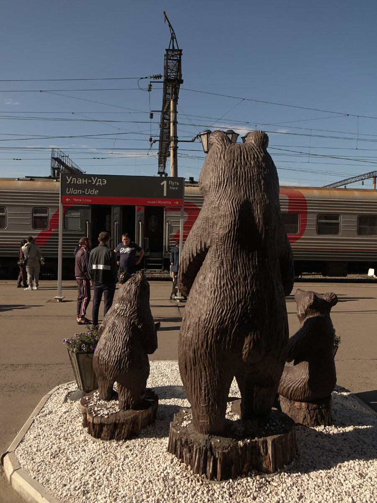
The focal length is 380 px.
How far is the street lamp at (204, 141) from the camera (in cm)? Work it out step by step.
Edge pixels: (207, 129), (205, 153)
True size ≈ 37.0 cm
Size in pixels = sqrt((207 - 205)^2 + (153 - 129)^2) = 24 px
Depth = focal length * true size / size in pixels = 380 * 37.0 / 24 = 585.8 cm
